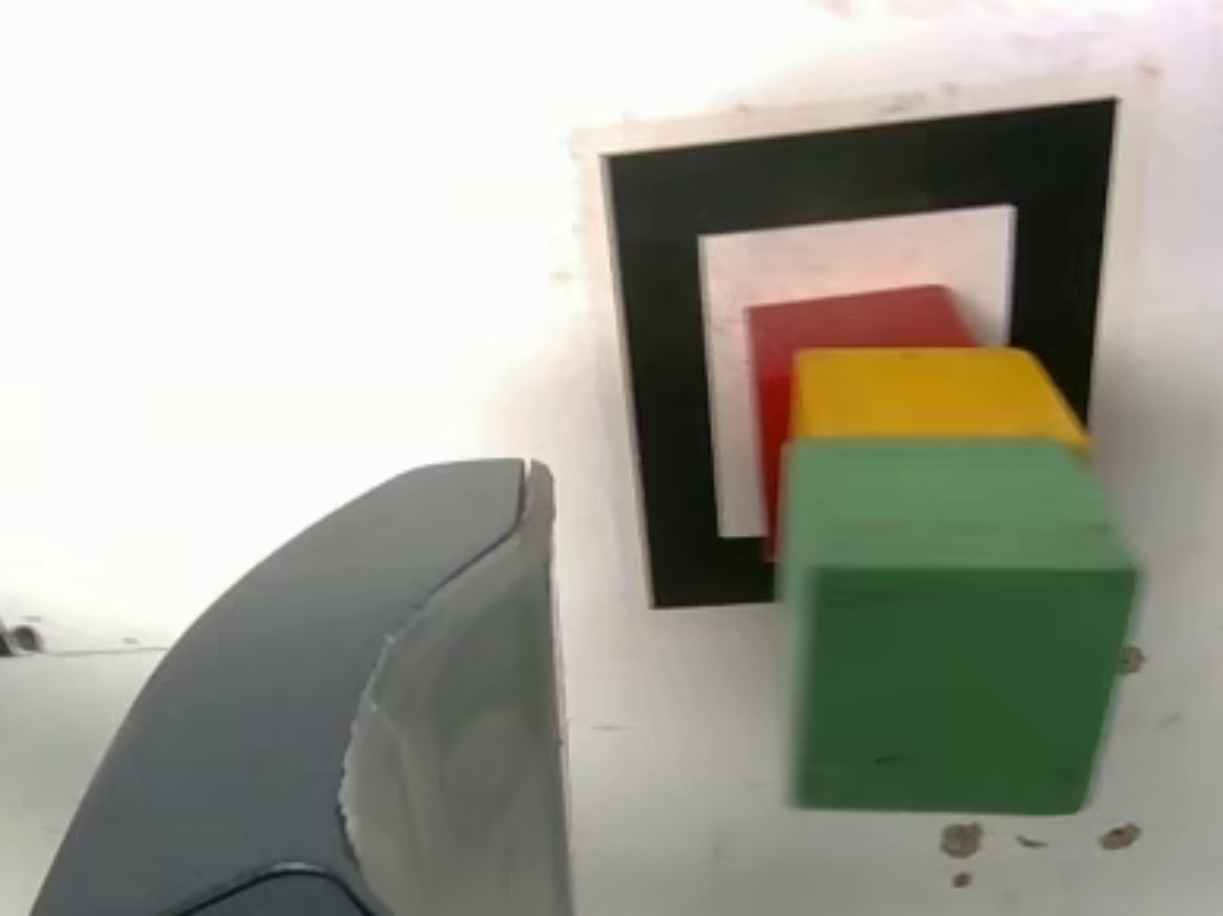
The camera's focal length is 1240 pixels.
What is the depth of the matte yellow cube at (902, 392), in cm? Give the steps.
True size ≈ 4.3 cm
Edges: (796, 387), (1064, 401)
Size in pixels = √((1064 - 796)² + (401 - 387)²) = 268 px
Distance = focal length · true size / size in pixels = 1240 · 4.3 / 268 = 19.9 cm
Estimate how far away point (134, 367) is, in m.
0.28
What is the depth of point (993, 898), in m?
0.33
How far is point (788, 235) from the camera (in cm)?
24.9
